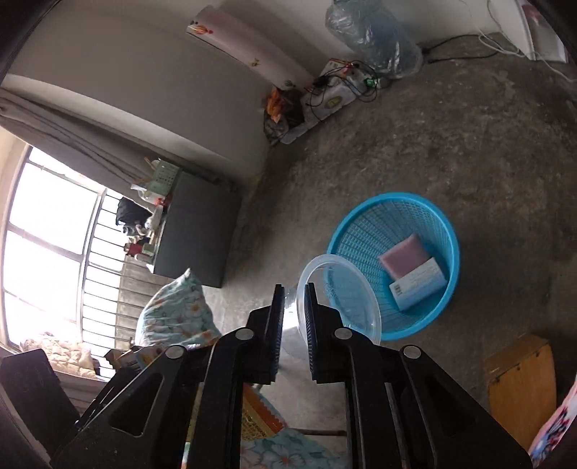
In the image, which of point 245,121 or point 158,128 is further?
point 245,121

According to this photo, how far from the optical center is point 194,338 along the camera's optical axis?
1.340ft

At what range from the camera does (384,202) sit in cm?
39.3

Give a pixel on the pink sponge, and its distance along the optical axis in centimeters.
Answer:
[404, 256], 43.9 centimeters

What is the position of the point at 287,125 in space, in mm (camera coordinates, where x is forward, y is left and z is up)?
(899, 36, 502)

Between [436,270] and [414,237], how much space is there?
97 mm

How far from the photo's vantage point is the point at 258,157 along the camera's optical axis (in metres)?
1.213

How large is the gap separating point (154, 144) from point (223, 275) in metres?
0.901

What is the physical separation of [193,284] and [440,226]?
2.107 feet

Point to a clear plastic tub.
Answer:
(339, 299)

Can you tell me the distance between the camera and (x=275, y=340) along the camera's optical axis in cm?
7.6

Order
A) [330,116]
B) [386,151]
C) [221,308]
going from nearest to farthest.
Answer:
[386,151] → [330,116] → [221,308]

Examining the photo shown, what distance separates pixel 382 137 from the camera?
671 mm

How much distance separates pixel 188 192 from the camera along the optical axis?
1053 mm

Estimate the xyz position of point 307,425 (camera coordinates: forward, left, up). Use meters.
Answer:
(0.533, -0.038, -0.620)

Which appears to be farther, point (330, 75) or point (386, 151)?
point (330, 75)

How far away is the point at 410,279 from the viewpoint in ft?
1.316

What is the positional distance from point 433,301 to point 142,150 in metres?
1.565

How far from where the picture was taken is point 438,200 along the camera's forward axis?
1.586 feet
